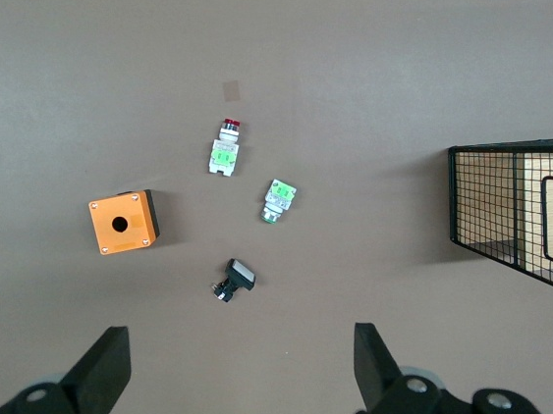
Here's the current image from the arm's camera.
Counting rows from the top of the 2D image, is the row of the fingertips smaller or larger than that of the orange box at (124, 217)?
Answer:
Larger
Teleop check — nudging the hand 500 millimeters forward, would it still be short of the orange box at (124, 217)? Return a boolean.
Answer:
False
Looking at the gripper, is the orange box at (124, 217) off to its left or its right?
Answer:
Left
